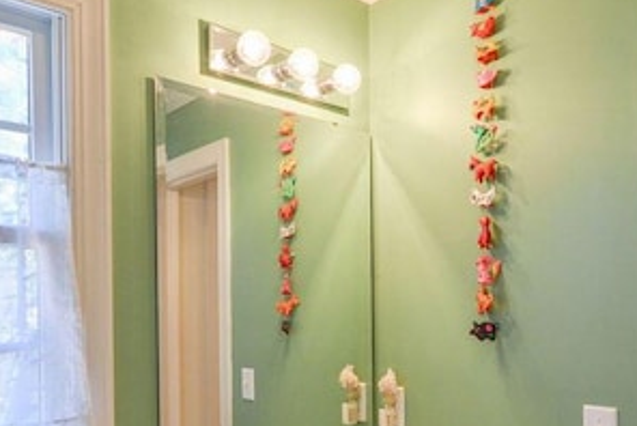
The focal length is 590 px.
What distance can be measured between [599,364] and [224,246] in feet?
3.37

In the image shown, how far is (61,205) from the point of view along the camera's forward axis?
1.39 meters

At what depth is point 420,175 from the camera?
1828mm

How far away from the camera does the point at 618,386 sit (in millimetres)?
1297

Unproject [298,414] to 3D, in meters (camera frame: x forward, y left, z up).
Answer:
(1.73, 0.06, -0.61)

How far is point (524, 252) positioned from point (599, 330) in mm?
281

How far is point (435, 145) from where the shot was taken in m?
1.80

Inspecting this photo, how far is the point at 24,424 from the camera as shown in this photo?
126 centimetres

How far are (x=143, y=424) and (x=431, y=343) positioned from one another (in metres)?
0.84

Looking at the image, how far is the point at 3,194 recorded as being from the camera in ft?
4.38

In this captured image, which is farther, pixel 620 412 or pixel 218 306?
pixel 218 306

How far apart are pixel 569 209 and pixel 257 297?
889 millimetres

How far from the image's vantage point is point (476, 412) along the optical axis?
5.18 ft

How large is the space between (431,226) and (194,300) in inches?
28.2

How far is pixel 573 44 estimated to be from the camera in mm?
1504

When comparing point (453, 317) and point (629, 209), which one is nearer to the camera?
point (629, 209)

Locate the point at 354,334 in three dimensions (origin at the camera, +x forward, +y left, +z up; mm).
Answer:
(1883, -121, -400)

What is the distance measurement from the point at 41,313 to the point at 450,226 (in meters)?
1.07

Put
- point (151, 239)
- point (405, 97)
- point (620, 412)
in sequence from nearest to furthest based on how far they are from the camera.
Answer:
point (620, 412) → point (151, 239) → point (405, 97)

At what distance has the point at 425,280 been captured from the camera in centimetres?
178

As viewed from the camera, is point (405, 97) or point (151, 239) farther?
point (405, 97)

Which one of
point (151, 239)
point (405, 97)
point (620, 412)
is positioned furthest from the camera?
point (405, 97)

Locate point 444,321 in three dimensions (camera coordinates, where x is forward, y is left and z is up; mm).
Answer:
(1705, -378, -326)
